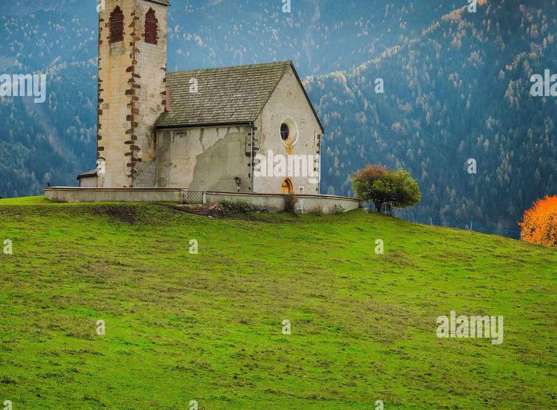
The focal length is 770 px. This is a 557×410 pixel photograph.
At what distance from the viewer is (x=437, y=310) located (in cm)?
3423

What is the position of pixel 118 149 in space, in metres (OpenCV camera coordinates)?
(-11.42, -3.96, 55.12)

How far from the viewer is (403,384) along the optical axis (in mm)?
23636

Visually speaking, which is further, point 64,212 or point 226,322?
point 64,212

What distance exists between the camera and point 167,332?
25988 mm

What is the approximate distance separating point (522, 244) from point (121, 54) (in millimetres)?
31021

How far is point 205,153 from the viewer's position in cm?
5283

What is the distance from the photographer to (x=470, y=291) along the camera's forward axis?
38.4 metres

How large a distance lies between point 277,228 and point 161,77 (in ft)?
56.2

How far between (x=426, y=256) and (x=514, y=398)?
71.2ft

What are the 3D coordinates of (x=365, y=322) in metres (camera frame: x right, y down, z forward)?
(3.47, 4.70, 30.76)

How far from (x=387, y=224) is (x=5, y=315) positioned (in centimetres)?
3132

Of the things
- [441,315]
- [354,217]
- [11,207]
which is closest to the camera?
[441,315]

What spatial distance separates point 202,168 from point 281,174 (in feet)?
18.1

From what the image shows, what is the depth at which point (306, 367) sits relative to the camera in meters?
24.2

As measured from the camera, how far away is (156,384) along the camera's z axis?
2085cm

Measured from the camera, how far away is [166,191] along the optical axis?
1856 inches

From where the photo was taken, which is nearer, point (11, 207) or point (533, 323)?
point (533, 323)

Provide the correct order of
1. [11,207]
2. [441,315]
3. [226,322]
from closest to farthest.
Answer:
[226,322] → [441,315] → [11,207]

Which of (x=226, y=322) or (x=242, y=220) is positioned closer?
(x=226, y=322)

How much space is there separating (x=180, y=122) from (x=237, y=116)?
15.3 ft

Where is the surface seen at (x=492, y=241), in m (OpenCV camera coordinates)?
(14.44, 2.45, 51.94)

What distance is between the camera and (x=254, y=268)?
122ft
